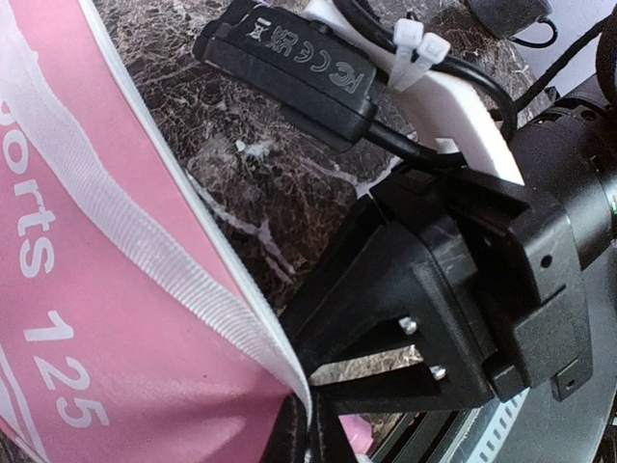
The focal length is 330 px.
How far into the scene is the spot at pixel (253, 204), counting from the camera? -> 159 mm
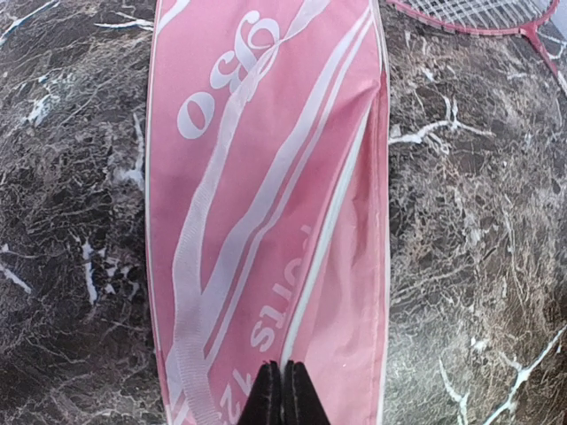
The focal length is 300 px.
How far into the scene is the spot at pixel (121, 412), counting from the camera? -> 146 mm
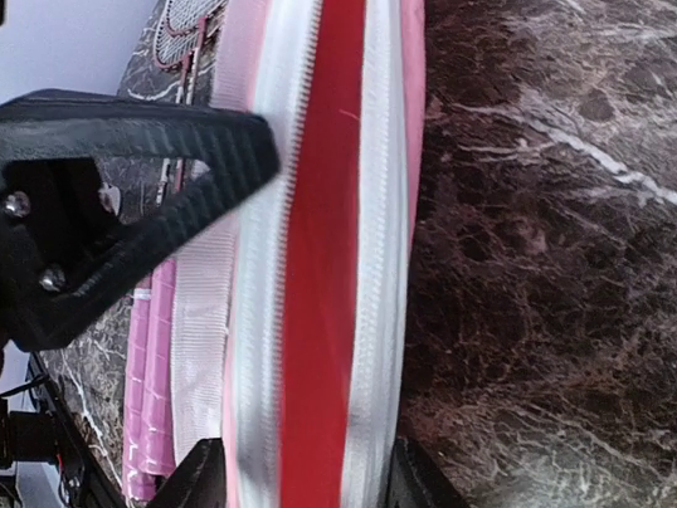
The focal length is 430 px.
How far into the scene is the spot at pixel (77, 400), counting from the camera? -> 407 mm
